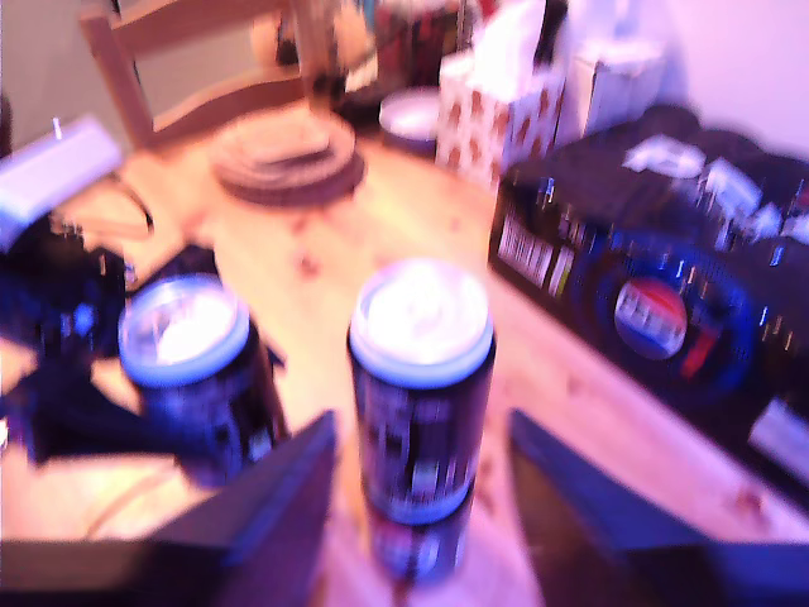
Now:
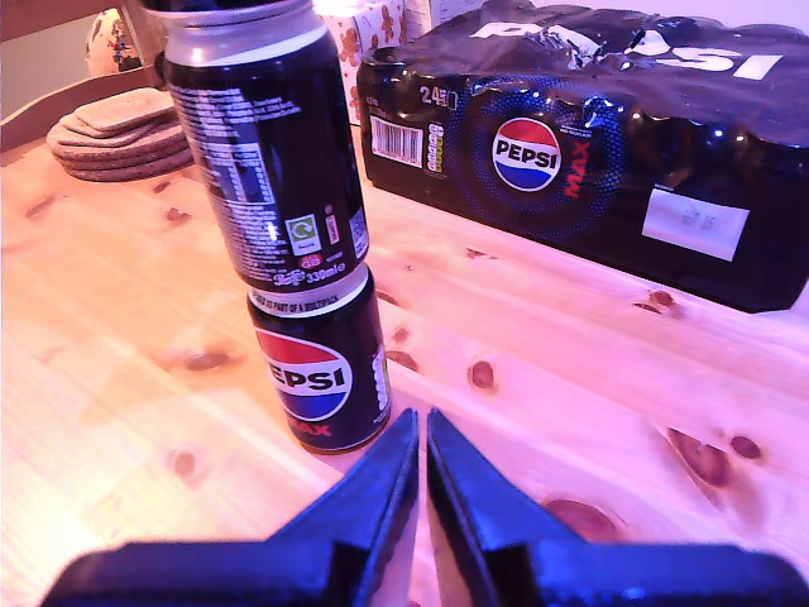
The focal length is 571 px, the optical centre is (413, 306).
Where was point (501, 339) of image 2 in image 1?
hidden
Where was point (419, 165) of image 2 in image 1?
[539, 285]
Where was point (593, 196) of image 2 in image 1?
[707, 384]
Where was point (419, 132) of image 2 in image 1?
[549, 250]
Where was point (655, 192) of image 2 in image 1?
[773, 406]
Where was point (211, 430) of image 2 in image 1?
hidden
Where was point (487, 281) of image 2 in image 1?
[580, 428]
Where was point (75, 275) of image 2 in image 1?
hidden
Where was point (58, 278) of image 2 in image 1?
hidden
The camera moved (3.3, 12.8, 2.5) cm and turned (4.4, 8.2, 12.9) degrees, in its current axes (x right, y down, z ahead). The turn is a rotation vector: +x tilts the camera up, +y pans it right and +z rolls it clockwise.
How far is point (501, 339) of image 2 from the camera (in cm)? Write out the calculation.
Same point in image 1: hidden, so can't triangulate
Depth by eye ≈ 39.2 cm
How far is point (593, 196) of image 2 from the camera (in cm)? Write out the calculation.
Same point in image 1: (707, 384)
Lens distortion: small
With the camera's turn undone = (707, 384) rotated by (-4.4, -8.2, -12.9) degrees = (627, 367)
Disparity in y = 367 − 196 = 171 px
Pixels from centre = 367 − 306 = 61 px
Depth = (focal length × move down − pixels from centre × move ahead) / disparity = (571 × 12.8 − 61 × 2.5) / 171 = (7308.8 − 152.5) / 171 = 7156.3 / 171 = 41.8 cm
